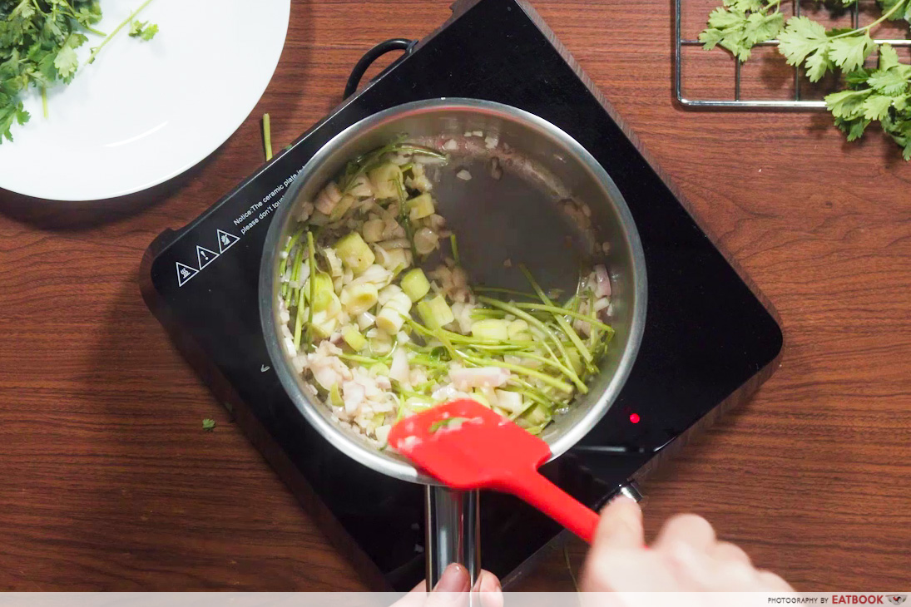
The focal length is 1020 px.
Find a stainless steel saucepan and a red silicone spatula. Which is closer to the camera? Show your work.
Stainless steel saucepan: at (489, 248), depth ≈ 59.5 cm
Red silicone spatula: at (487, 458), depth ≈ 51.9 cm
Comparison: 51.9 < 59.5
Closer: red silicone spatula
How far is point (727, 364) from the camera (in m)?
0.591
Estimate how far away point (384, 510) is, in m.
0.586
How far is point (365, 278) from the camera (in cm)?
57.7
